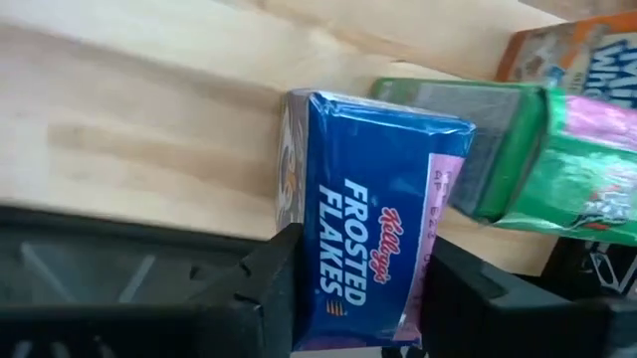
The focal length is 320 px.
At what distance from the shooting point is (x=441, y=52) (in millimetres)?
196

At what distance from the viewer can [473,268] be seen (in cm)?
7.2

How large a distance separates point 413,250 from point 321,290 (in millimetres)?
25

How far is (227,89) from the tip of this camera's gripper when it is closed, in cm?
11.7

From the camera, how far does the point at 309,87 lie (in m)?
0.19

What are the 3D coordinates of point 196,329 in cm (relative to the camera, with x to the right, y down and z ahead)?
(-1.4, 1.7, 3.6)

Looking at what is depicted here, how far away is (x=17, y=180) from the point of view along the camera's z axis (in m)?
0.17

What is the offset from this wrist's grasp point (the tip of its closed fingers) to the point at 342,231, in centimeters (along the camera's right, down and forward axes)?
(-0.6, -0.6, -3.2)

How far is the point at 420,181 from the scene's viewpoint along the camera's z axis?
0.07 metres

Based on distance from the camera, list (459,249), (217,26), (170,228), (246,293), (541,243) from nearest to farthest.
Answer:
1. (246,293)
2. (459,249)
3. (217,26)
4. (170,228)
5. (541,243)

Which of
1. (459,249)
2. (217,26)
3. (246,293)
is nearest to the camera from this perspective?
(246,293)

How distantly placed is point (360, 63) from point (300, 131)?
117 mm

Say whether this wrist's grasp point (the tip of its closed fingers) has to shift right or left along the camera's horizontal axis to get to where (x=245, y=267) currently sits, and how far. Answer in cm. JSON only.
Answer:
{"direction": "left", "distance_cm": 2.8}

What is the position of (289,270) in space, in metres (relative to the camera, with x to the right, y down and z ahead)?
(-0.009, 0.022, 0.078)

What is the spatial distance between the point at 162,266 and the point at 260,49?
144 millimetres

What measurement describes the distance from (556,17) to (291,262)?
0.23 metres

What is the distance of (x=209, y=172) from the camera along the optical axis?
191 millimetres

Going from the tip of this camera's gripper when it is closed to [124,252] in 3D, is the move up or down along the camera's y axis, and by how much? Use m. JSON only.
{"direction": "down", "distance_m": 0.025}

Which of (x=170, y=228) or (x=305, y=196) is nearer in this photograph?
(x=305, y=196)

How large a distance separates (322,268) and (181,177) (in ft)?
0.46

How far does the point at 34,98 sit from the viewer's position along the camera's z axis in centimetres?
16.1

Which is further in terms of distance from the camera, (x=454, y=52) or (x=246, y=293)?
(x=454, y=52)

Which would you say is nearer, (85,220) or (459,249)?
(459,249)

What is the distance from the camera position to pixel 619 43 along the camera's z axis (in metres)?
0.14

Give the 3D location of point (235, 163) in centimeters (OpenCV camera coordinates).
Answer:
(-5.3, -1.0, 19.2)

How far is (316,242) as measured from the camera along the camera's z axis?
0.255ft

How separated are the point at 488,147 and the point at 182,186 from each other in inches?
6.46
